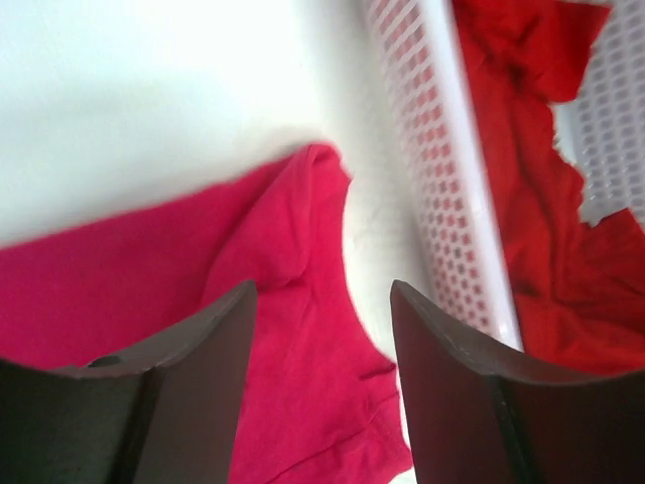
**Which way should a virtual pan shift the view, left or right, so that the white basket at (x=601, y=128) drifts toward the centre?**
Right.

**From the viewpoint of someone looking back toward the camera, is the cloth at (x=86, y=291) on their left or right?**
Right.

